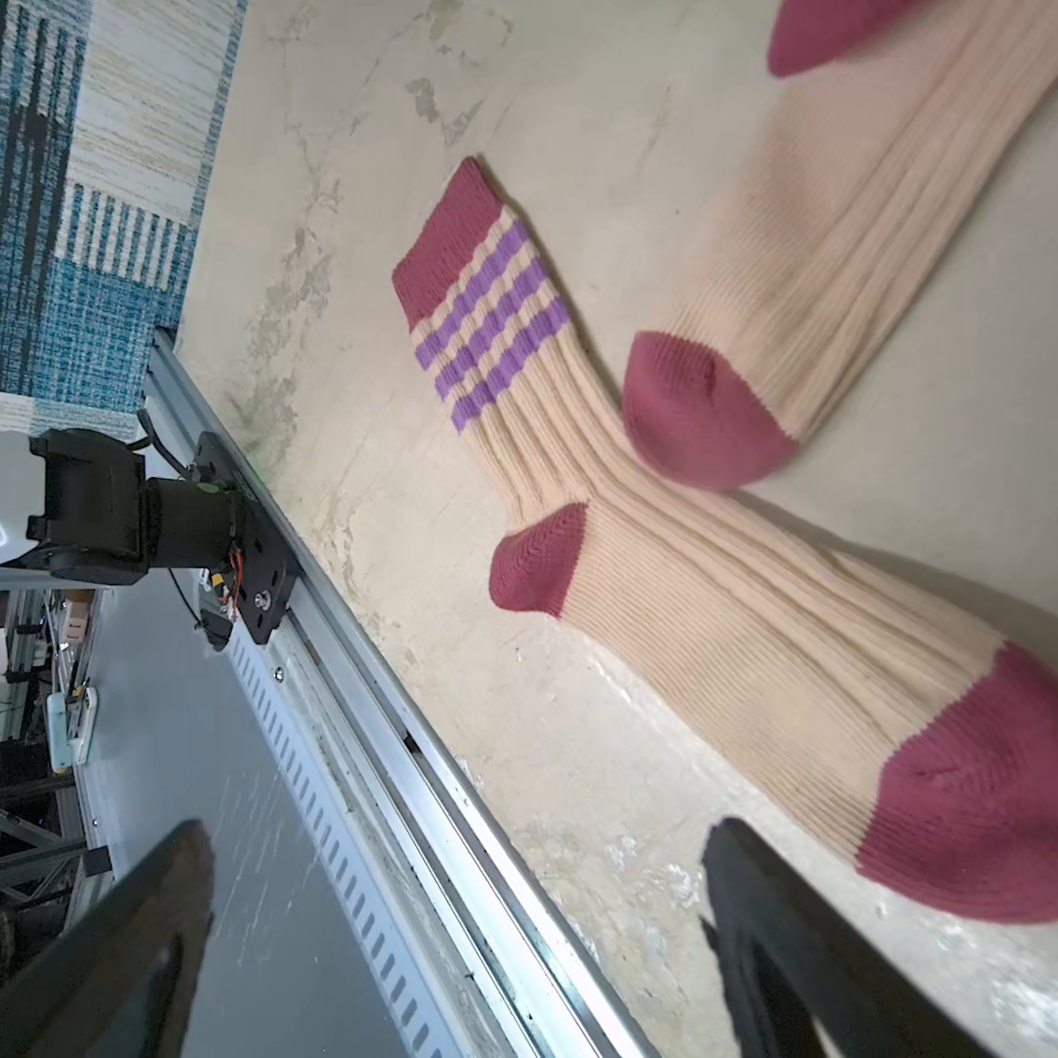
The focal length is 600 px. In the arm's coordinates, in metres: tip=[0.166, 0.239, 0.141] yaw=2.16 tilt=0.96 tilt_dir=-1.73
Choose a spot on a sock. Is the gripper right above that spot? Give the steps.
Sock: pixel (894, 721)
Going straight down, the gripper lands at: (766, 742)
Offset right in the picture ≈ 0.034 m
Offset up in the picture ≈ 0.011 m
Picture right, in the arm's axes = (cos(yaw), sin(yaw)) = (cos(2.16), sin(2.16)) = (-0.556, 0.831)
Picture up, in the arm's axes = (-sin(yaw), cos(yaw)) = (-0.831, -0.556)
Move = offset right · picture right + offset up · picture up = 0.034 · (-0.556, 0.831) + 0.011 · (-0.831, -0.556) = (-0.028, 0.022) m
Target = tip + move = (0.166, 0.239) + (-0.028, 0.022) = (0.138, 0.261) m
Length of the move = √((-0.028)² + 0.022²) = 0.036 m
Lined up (within 0.02 m)? 0.036 ≥ 0.02, so no
